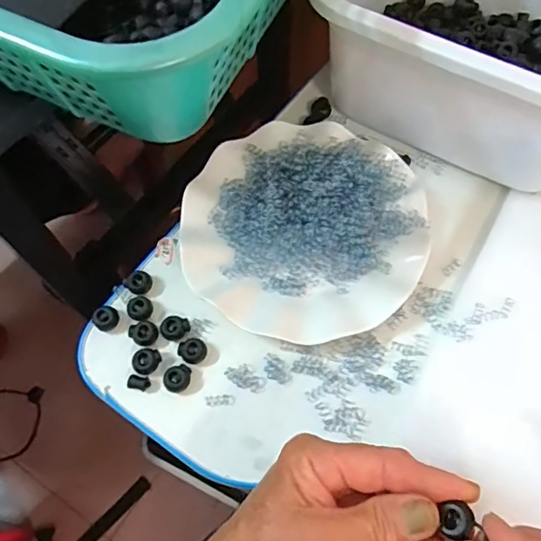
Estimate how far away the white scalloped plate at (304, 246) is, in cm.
39.0
